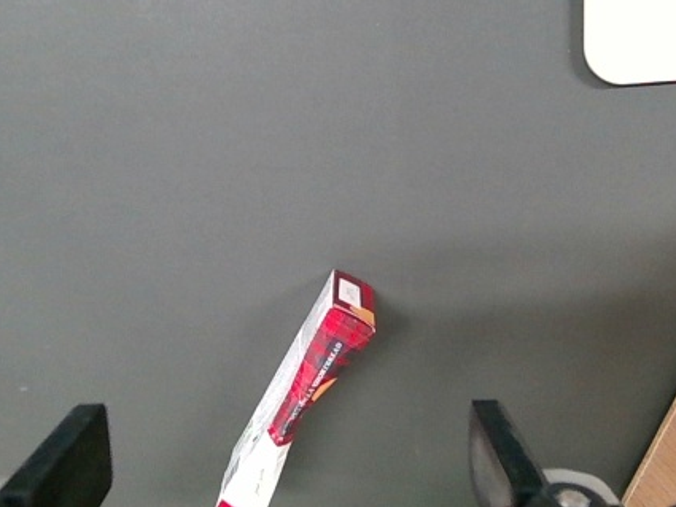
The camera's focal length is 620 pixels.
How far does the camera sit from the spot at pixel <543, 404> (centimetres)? 61.7 cm.
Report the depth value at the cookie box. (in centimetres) 49.4 cm.
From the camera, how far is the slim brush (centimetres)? Not in this picture.
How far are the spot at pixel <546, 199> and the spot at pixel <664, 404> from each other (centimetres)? 24.4 cm.
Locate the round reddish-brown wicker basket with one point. Not in the image.
